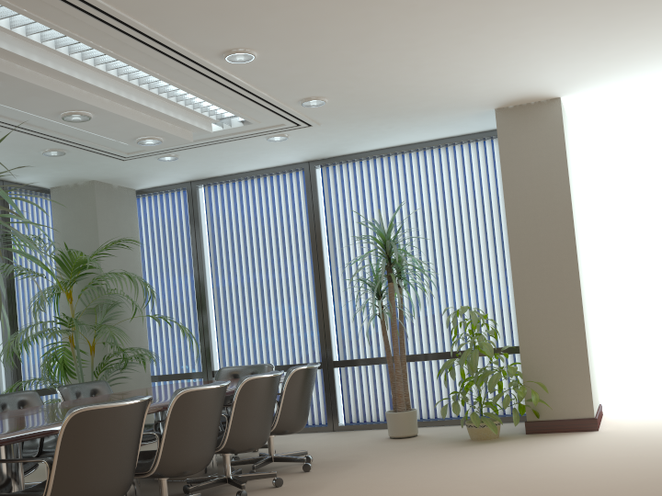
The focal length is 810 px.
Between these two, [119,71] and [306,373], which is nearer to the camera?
[119,71]

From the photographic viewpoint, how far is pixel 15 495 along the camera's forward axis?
4.14 metres

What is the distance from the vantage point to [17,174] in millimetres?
8559

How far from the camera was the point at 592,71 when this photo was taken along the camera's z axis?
6.71 meters

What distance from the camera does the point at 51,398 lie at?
9.21 meters

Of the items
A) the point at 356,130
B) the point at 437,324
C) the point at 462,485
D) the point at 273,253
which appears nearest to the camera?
the point at 462,485

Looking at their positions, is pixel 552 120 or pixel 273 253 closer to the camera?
pixel 552 120

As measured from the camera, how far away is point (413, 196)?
891 centimetres

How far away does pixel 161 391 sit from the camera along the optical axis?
21.6 ft

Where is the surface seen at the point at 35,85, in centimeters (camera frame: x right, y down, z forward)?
(-190, -104, 533)

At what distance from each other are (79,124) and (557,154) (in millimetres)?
4134

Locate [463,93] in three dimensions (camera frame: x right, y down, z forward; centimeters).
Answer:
(114, -133, 702)

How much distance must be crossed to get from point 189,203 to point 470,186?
3335 millimetres

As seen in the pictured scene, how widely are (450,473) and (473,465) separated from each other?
32 cm

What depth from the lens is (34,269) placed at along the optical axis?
9203mm

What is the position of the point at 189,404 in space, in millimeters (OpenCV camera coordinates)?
(-841, 936, 4815)

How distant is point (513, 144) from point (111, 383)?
197 inches

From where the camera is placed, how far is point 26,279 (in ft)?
29.9

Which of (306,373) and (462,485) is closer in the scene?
(462,485)

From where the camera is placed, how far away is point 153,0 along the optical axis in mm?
4640

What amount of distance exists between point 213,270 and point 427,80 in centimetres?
410

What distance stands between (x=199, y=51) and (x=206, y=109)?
4.75ft

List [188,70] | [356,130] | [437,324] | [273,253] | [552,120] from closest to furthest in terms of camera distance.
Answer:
[188,70], [552,120], [356,130], [437,324], [273,253]
